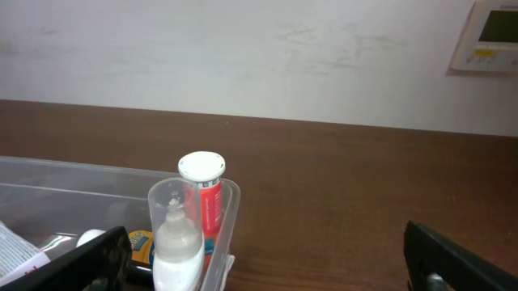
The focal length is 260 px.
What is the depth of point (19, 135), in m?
0.512
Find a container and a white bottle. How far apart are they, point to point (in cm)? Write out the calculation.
Container: at (65, 199), depth ≈ 27.6 cm
White bottle: at (176, 227), depth ≈ 15.6 cm
Gap across the image ≈ 15.5 cm
Depth gap = 27.6 − 15.6 = 12.0 cm
Distance = √(gap across the image² + depth gap²) = √(15.5² + 12.0²) = 19.6 cm
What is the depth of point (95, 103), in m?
0.660
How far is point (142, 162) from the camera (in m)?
0.446
